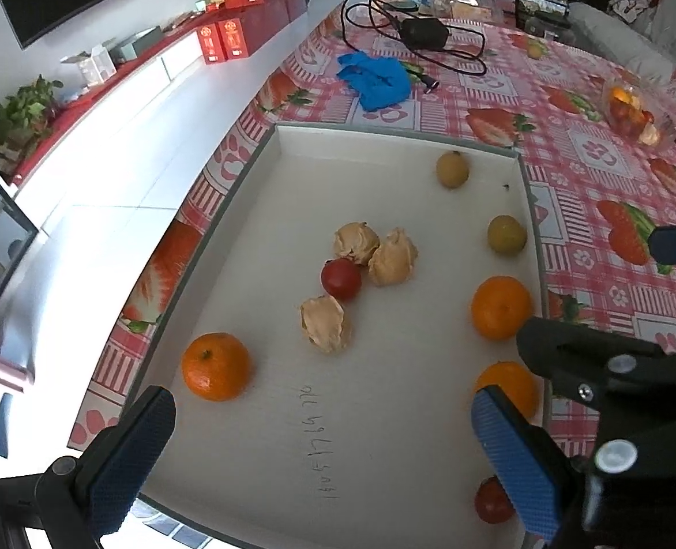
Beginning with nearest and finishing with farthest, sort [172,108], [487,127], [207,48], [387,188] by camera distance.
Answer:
[387,188], [487,127], [172,108], [207,48]

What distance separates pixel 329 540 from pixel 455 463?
0.248ft

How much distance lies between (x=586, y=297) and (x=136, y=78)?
194.6 cm

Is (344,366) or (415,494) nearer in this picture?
(415,494)

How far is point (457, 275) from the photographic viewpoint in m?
0.223

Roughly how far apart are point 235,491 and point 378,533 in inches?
3.02

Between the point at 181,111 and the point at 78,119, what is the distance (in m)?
0.550

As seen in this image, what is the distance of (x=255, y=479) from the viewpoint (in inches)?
6.24

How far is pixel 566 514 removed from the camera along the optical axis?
0.050 meters

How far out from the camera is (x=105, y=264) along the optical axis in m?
1.003

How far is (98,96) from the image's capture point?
118.4cm

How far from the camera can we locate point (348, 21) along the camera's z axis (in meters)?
0.531

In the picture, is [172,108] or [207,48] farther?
[207,48]

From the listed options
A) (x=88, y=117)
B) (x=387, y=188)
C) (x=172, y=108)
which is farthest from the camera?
(x=172, y=108)

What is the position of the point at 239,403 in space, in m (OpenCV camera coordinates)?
(-0.055, 0.072, 0.183)

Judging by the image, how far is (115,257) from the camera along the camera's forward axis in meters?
1.016

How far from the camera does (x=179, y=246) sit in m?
0.229

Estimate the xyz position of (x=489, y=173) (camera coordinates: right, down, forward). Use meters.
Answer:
(0.127, -0.084, 0.267)

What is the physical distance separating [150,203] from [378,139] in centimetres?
113.9

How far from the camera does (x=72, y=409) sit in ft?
2.402

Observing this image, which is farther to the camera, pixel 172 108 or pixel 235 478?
pixel 172 108

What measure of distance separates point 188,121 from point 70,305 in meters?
0.997

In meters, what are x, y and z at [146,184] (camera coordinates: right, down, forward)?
(-0.745, -0.359, 1.211)
